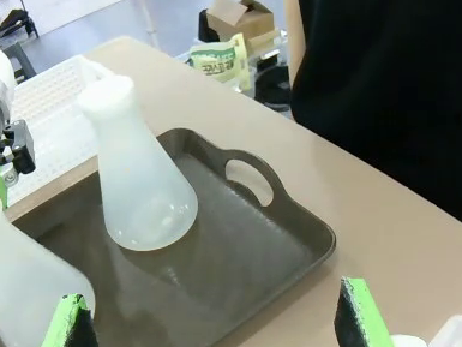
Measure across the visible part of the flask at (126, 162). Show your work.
Actual size ~ 17.6 cm
Endpoints: (88, 85), (167, 244)
Size in the image = sqrt((167 - 88)**2 + (244 - 85)**2) = 178 px
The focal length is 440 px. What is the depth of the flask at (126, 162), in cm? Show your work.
Depth = focal length * actual size / size in the image = 440 * 17.6 / 178 = 43.5 cm
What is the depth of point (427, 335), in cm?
33.4
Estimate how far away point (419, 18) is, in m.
0.381
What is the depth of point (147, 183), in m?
0.409
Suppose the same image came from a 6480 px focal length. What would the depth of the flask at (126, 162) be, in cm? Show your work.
Depth = focal length * actual size / size in the image = 6480 * 17.6 / 178 = 640.7 cm
